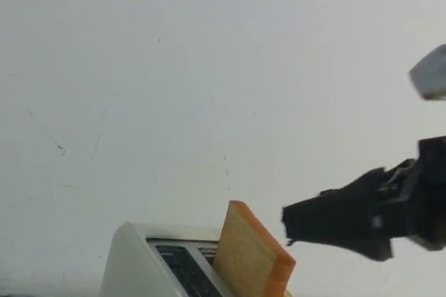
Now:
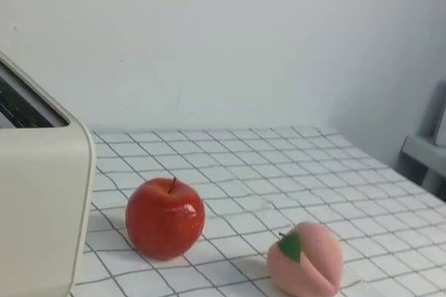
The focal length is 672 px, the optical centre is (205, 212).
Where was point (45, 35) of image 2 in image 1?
[267, 213]
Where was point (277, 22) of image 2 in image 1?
out of view
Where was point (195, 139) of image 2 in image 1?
out of view
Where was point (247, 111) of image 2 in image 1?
out of view
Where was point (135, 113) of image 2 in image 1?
[343, 286]
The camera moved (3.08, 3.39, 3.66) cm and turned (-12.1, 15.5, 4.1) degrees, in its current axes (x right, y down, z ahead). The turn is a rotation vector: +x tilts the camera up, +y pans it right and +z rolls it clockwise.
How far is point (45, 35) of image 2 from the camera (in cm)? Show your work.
In image 1: (267, 213)
Lens distortion: small
With the camera's turn undone = (267, 213) rotated by (12.1, -15.5, -4.1) degrees = (77, 69)
Disparity in y = 69 - 35 = 34 px
Pixels from centre = 69 - 212 = -143 px
Depth = (focal length * move down - pixels from centre * move ahead) / disparity = (672 * 3.39 - (-143) * 3.66) / 34 = (2278.08 - (-523.38)) / 34 = 2801.46 / 34 = 82.4 cm
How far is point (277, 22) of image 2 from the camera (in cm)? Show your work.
In image 1: out of view, so can't triangulate
Depth ~ 101.1 cm
